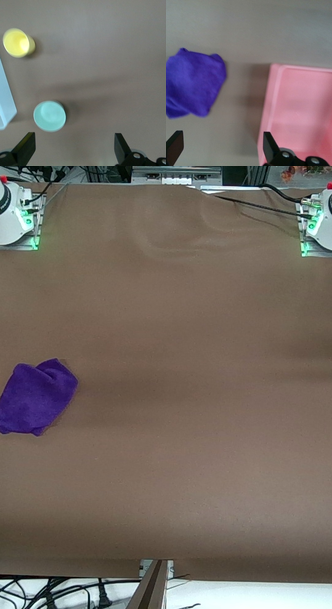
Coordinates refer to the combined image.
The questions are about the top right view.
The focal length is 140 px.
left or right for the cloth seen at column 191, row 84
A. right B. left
B. left
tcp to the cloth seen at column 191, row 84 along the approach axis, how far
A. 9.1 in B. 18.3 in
A. 9.1 in
